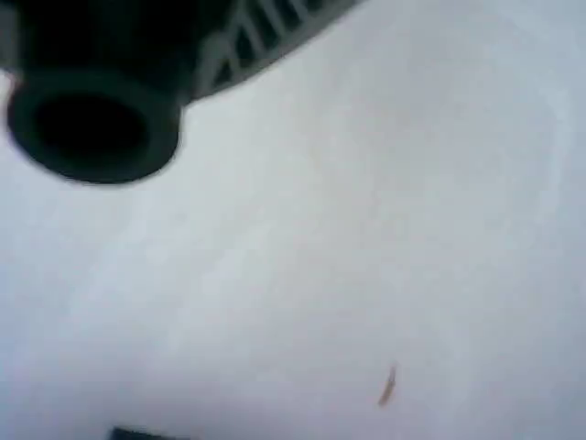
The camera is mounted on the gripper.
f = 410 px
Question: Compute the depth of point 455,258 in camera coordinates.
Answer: 201 millimetres

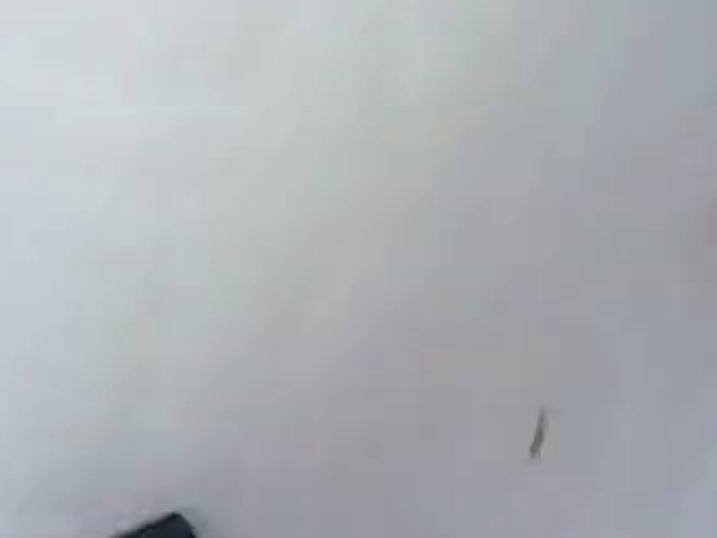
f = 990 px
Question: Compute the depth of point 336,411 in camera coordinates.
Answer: 317 millimetres

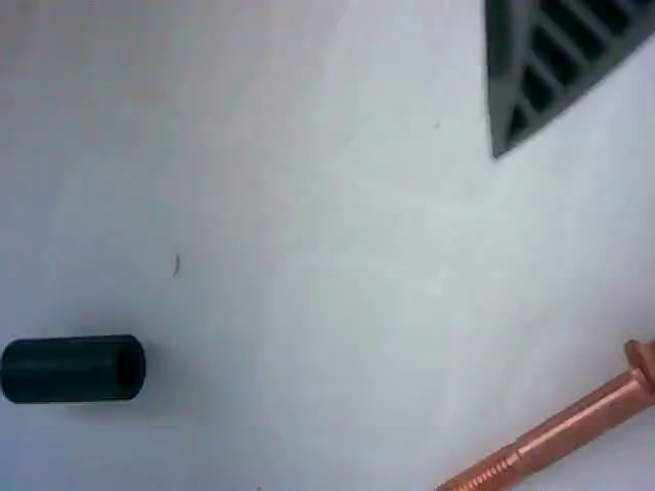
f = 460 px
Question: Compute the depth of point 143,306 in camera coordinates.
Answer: 215 millimetres

